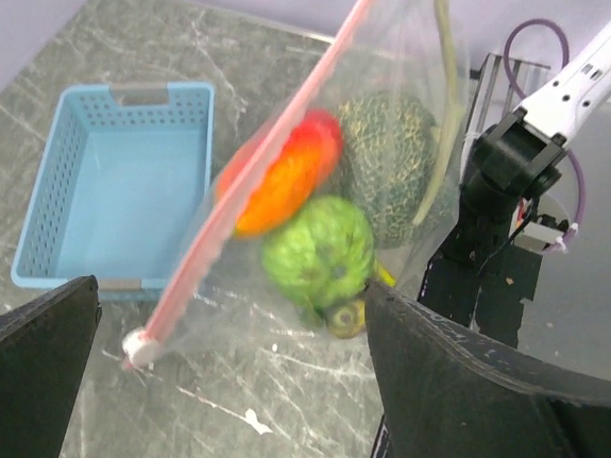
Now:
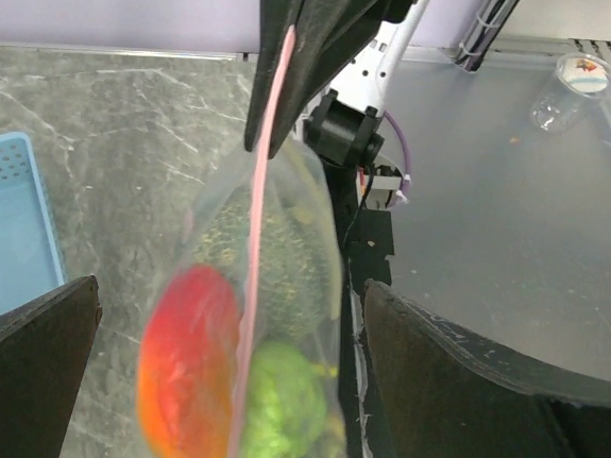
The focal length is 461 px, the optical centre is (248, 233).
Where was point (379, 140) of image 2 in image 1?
[555, 175]
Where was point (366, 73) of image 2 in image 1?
[566, 99]
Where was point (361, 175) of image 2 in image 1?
[521, 211]
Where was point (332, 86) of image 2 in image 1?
[522, 104]
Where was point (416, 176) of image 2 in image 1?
[585, 229]
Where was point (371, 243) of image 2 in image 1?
[509, 281]
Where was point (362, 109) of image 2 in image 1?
[549, 136]
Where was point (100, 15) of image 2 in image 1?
out of view
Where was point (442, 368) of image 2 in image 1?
on the gripper
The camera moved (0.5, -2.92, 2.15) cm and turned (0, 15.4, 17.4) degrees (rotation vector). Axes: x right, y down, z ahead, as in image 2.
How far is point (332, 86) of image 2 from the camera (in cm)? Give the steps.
In image 1: (522, 104)
Lens distortion: small
Corrected for the turn = (522, 104) rotated by (0, -15.4, -17.4) degrees = (332, 66)
Shift in y = 66 - 86 = -20 px
Pixels from centre = 66 - 233 = -167 px
Depth = (focal length · move down - pixels from centre · move ahead) / shift = (461 · (-2.92) - (-167) · 2.15) / (-20) = (-1346.12 - (-359.05)) / (-20) = -987.07 / (-20) = 49.4 cm
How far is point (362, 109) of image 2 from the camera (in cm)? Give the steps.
In image 1: (549, 136)
Lens distortion: small
Corrected for the turn = (549, 136) rotated by (0, -15.4, -17.4) degrees = (361, 88)
Shift in y = 88 - 109 = -21 px
Pixels from centre = 88 - 233 = -145 px
Depth = (focal length · move down - pixels from centre · move ahead) / shift = (461 · (-2.92) - (-145) · 2.15) / (-21) = (-1346.12 - (-311.75)) / (-21) = -1034.37 / (-21) = 49.3 cm
